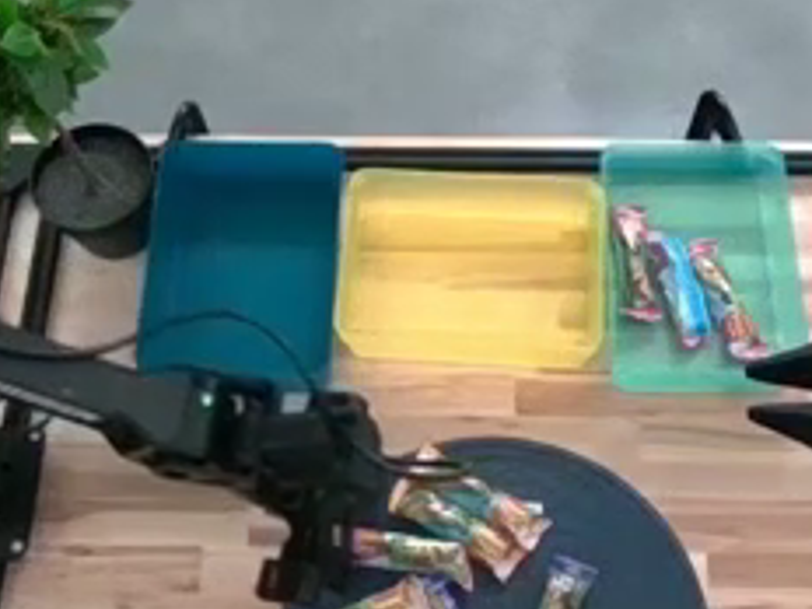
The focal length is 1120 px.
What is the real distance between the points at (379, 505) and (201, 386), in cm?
17.5
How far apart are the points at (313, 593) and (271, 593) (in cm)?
3.5
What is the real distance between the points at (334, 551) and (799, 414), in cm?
38.6
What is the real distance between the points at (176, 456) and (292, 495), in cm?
12.5
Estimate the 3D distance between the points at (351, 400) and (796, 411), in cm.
35.9
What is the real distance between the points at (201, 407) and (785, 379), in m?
0.429
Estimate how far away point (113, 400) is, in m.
0.745
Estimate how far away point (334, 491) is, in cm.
87.4
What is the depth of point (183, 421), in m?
0.767
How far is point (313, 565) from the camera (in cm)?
88.9
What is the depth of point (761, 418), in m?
0.800
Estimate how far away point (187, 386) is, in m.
0.776
